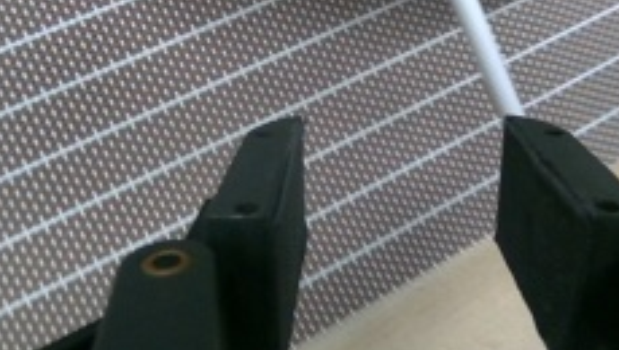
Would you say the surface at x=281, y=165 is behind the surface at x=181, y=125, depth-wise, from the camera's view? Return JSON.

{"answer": false}

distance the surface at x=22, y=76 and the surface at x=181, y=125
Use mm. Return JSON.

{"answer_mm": 35}

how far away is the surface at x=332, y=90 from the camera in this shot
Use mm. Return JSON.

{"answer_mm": 142}

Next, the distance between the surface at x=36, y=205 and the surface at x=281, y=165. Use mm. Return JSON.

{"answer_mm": 74}

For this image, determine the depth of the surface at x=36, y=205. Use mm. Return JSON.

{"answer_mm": 133}

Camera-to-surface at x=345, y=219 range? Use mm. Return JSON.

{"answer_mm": 143}

